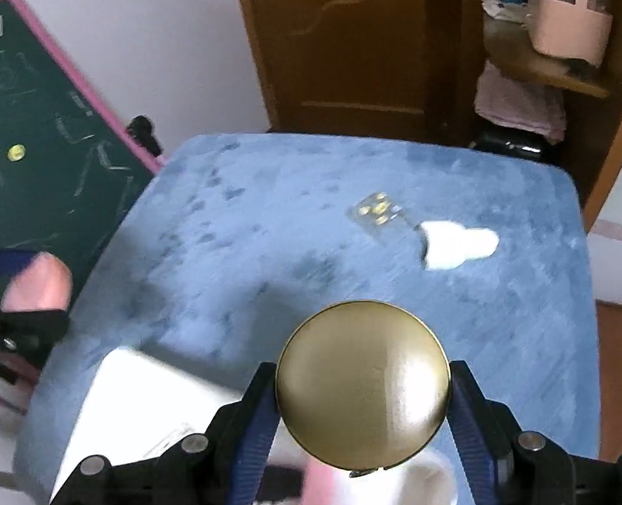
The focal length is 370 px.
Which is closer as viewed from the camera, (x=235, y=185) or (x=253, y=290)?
(x=253, y=290)

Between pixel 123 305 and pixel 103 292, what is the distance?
0.174 ft

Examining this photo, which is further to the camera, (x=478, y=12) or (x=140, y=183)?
(x=478, y=12)

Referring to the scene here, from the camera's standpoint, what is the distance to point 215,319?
0.396 metres

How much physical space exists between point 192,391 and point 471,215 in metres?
0.364

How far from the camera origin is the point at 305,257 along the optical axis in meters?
0.423

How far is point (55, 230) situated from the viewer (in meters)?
0.558

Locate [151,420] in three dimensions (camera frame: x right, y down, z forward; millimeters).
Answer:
(-173, 169, 334)

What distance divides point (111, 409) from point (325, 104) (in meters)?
1.446

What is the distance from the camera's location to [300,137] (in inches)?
22.59

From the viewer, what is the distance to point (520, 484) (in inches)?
2.19

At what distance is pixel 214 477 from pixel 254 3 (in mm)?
1541

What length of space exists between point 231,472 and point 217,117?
1.407m

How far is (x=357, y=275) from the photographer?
39.4 centimetres

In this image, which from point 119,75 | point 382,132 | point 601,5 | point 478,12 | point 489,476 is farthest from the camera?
point 382,132

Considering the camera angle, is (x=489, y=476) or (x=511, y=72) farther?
(x=511, y=72)

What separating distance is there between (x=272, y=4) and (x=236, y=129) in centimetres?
53.0

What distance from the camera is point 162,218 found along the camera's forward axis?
0.521 m

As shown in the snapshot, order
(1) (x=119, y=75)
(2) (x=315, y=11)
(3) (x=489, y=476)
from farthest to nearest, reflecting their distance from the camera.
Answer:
(2) (x=315, y=11)
(1) (x=119, y=75)
(3) (x=489, y=476)

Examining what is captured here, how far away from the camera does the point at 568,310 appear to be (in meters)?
0.313

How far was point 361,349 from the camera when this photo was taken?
99 mm

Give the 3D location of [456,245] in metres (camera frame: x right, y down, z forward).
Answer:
(0.153, -0.009, 0.373)

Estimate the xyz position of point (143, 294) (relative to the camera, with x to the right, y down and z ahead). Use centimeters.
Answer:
(-21.7, 5.0, 43.9)
